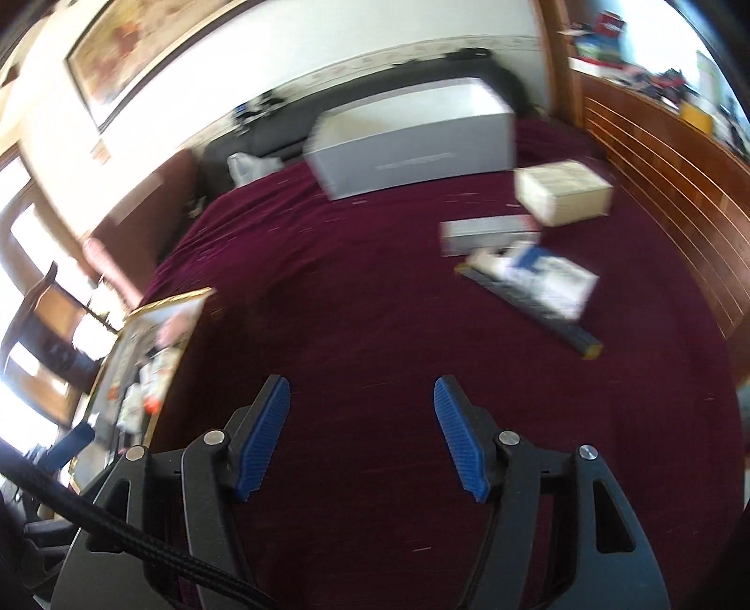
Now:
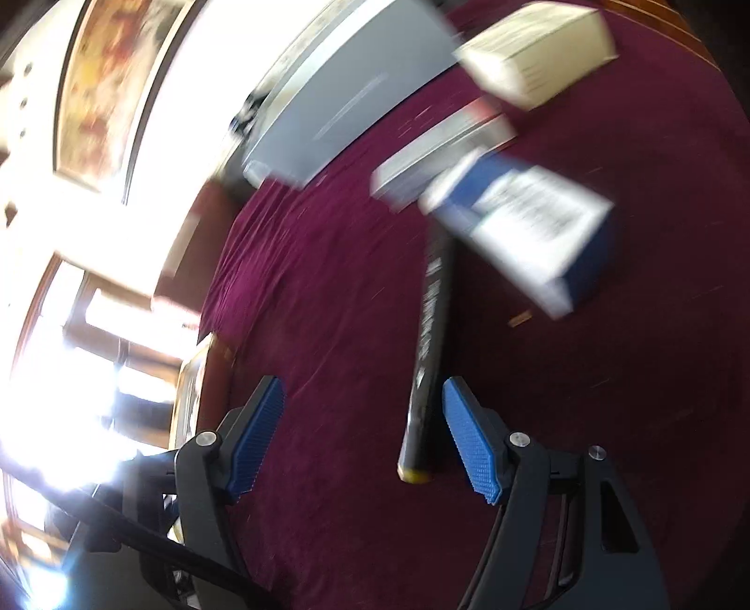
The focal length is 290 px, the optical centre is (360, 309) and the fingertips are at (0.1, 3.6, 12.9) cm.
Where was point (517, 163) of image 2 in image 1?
[553, 253]
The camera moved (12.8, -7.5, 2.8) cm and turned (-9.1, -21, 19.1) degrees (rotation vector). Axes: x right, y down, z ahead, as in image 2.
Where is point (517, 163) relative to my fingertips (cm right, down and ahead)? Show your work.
Match in image 1: (553, 253)
Lens distortion: too large to triangulate
Depth by eye ≈ 13.2 cm
Right of the camera ≈ 9.0 cm
Down from the camera ≈ -8.3 cm
Offset = (right, down, depth) - fingertips = (9.0, -8.3, 13.2) - (0.1, 3.6, 12.9) = (8.9, -11.9, 0.3) cm
If I closed now, would that point be between the fingertips? no
